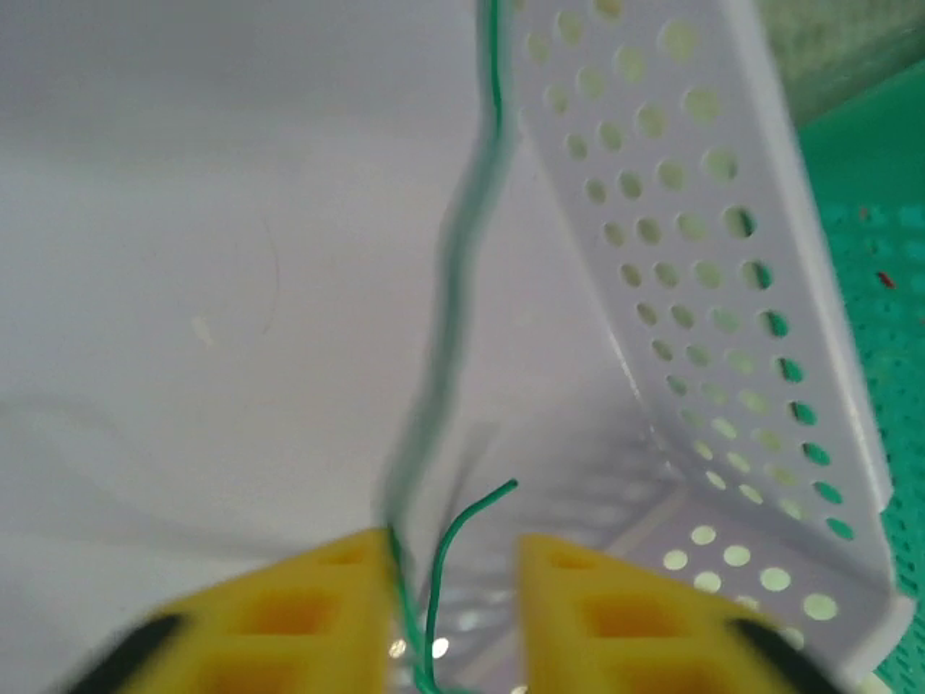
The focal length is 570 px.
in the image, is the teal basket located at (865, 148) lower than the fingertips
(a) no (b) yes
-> a
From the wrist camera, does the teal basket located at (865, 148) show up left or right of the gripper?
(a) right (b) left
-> a
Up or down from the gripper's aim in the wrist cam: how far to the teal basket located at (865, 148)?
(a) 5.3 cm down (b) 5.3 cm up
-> b
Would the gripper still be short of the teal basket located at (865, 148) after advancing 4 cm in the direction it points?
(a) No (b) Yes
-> b
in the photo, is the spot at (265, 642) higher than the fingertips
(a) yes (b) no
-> b
